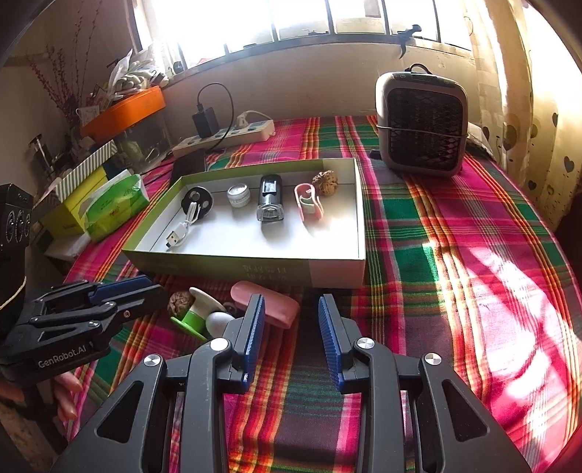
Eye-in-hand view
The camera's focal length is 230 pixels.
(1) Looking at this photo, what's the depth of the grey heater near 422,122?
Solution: It's about 20.7 centimeters away.
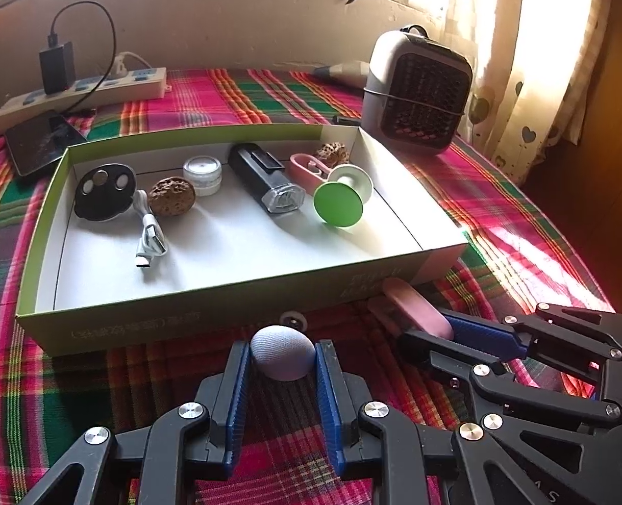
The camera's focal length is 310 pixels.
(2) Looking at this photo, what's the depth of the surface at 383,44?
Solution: It's about 25.8 centimeters away.
